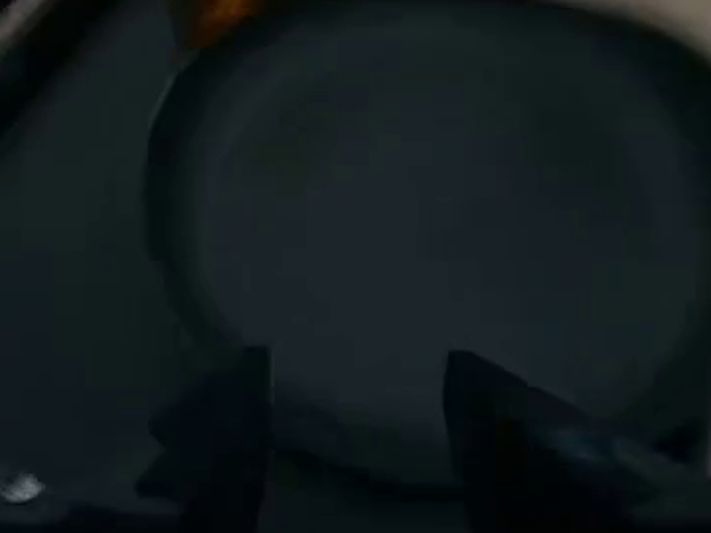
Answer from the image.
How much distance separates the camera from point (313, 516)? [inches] 8.6 inches
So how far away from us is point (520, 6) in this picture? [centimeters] 32.4 centimeters
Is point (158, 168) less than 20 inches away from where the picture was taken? Yes
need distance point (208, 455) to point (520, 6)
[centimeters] 31.3 centimeters
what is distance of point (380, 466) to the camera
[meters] 0.215 meters
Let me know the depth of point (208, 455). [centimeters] 6.7 centimeters
